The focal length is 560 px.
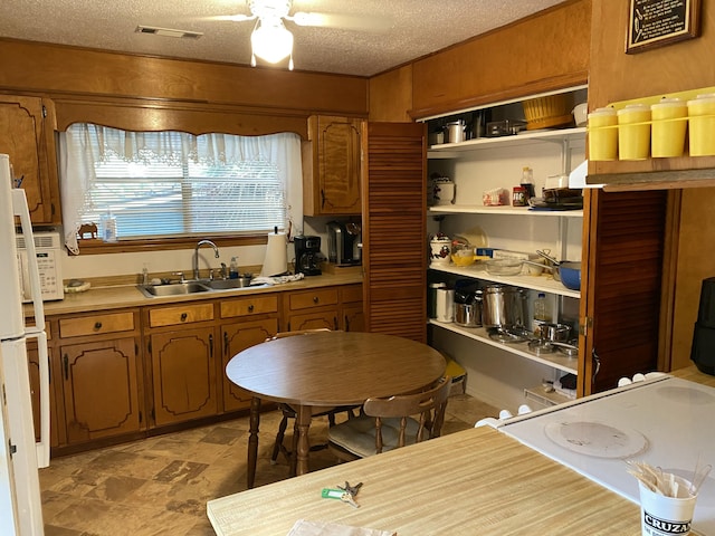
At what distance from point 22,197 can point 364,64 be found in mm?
2576

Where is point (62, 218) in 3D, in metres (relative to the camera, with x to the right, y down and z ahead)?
(-1.87, -0.31, 3.51)

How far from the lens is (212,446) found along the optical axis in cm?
335

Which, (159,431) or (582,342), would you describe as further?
(159,431)

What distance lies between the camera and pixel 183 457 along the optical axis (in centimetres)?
322

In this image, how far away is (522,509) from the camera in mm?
1184

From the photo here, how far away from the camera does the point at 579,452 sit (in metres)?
1.40

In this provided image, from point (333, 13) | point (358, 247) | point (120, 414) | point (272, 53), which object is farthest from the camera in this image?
point (358, 247)

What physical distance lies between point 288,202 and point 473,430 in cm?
303

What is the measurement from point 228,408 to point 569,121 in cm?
272

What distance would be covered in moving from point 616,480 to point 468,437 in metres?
0.38

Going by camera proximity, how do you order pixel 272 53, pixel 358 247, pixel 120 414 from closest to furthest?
pixel 272 53
pixel 120 414
pixel 358 247

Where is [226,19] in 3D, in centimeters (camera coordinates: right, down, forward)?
(-63, -119, 267)

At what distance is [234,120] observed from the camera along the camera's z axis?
3863 mm

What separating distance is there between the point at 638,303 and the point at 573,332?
2.04 ft

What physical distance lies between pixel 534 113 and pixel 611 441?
2.13 m

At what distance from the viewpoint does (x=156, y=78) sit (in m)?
3.57

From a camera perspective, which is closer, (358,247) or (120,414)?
(120,414)

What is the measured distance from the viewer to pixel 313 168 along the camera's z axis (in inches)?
161

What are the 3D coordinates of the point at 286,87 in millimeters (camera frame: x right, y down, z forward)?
(-507, -1289, 3973)

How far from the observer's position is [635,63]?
1.22 metres

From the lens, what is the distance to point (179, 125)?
370cm

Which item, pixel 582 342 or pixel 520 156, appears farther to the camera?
pixel 520 156
